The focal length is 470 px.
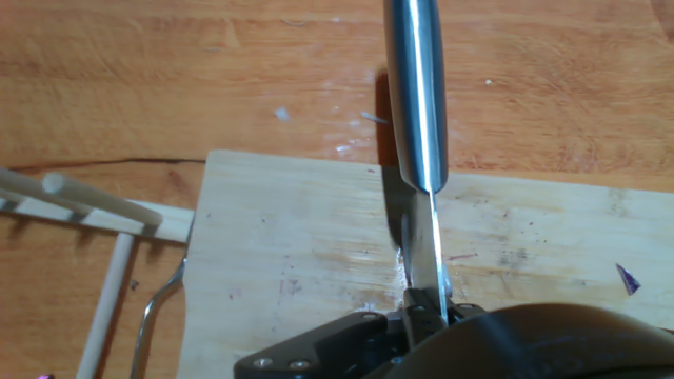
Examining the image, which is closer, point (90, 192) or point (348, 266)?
point (90, 192)

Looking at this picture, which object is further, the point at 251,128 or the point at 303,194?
the point at 251,128

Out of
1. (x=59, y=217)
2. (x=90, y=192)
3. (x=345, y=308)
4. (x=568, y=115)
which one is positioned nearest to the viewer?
(x=90, y=192)

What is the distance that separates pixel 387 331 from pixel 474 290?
5.28 inches

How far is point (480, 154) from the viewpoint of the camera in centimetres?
29.8

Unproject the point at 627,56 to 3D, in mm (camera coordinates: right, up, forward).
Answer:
(184, 88, 311)

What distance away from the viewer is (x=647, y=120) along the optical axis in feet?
0.982

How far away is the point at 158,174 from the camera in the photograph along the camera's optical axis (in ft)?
0.993

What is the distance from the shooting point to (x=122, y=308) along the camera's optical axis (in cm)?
28.1

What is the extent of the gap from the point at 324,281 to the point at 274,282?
28 millimetres

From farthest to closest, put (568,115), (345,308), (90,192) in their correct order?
(568,115), (345,308), (90,192)

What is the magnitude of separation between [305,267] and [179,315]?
8.1cm

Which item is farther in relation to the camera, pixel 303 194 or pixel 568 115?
pixel 568 115

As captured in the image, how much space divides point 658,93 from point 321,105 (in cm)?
21.5

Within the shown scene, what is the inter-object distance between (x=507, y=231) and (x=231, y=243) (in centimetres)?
15.6

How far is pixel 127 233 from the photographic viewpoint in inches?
11.14

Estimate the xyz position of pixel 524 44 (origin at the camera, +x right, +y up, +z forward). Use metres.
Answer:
(0.120, 0.097, 0.316)

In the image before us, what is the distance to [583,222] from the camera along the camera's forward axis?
26.7cm

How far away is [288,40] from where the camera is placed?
32.3cm

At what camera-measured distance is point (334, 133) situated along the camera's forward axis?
1.000 ft

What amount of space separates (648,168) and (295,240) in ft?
0.715

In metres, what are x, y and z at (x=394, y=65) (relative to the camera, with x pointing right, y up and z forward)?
(0.020, 0.049, 0.187)

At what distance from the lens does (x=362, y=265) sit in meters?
0.265
